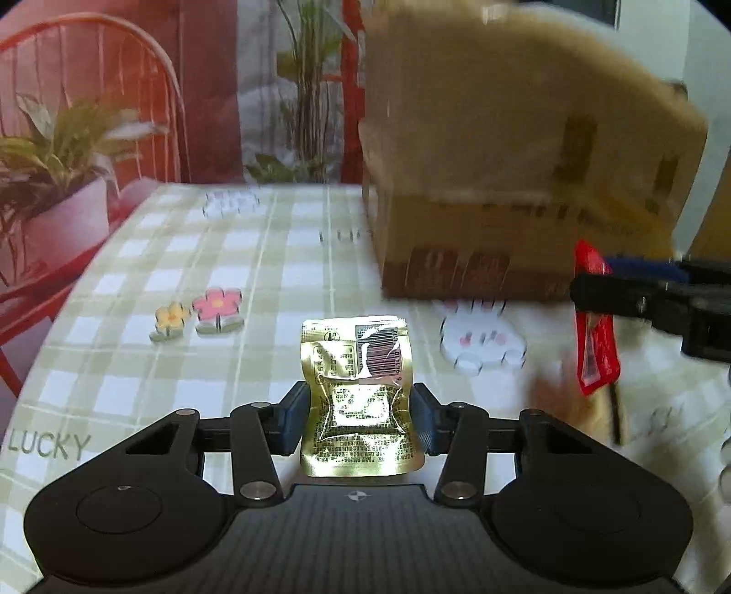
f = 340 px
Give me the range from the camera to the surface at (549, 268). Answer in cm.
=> It's about 24.9cm away.
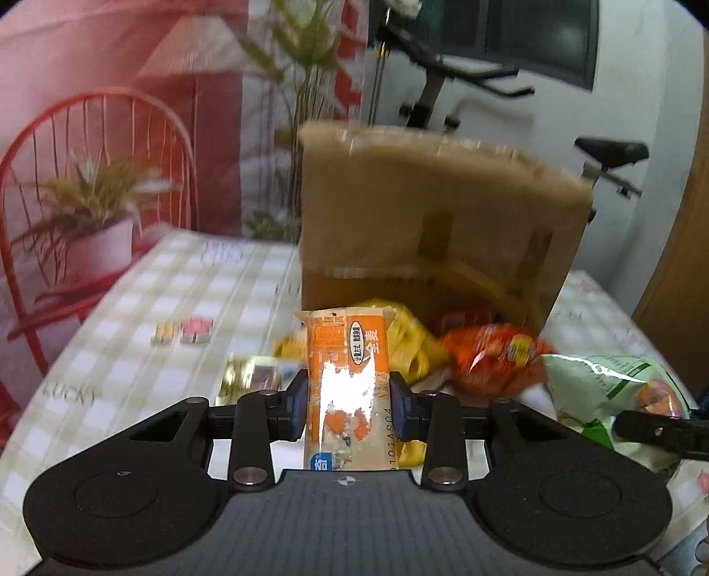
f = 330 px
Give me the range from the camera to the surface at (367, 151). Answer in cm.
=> It's about 25.0cm away.
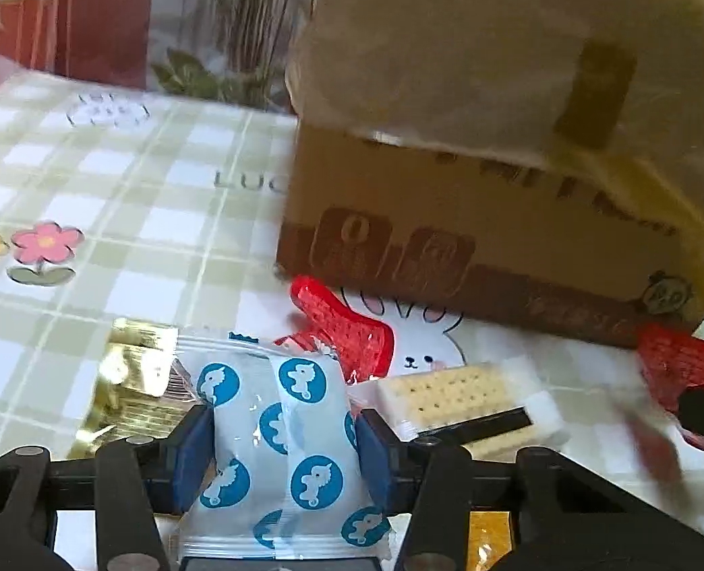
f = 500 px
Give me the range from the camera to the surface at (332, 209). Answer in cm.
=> It's about 23.8cm away.
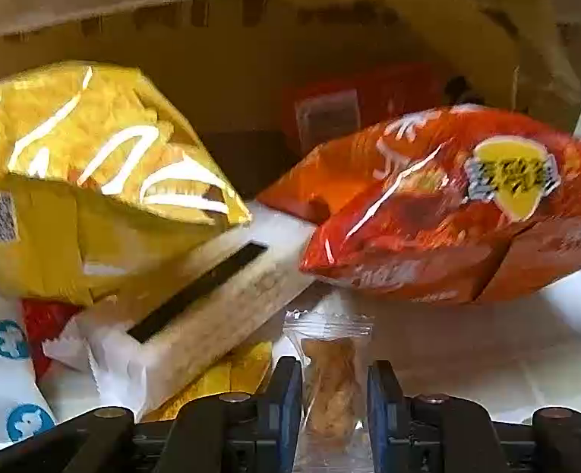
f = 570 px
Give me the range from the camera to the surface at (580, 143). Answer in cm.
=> It's about 16.4cm away.
